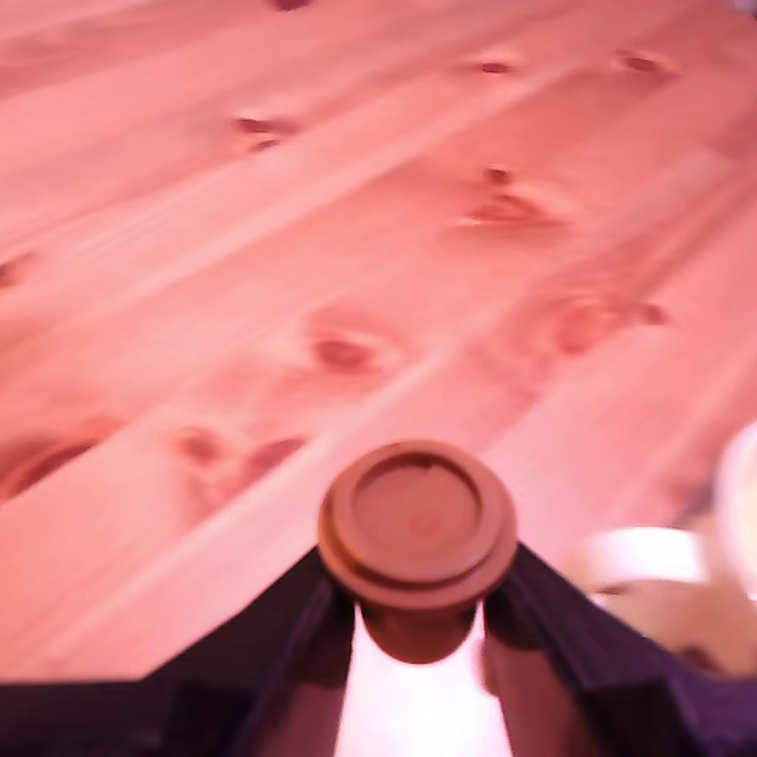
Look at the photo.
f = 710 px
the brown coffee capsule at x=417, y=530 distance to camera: 10.1 cm
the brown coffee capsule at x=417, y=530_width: 2.9 cm
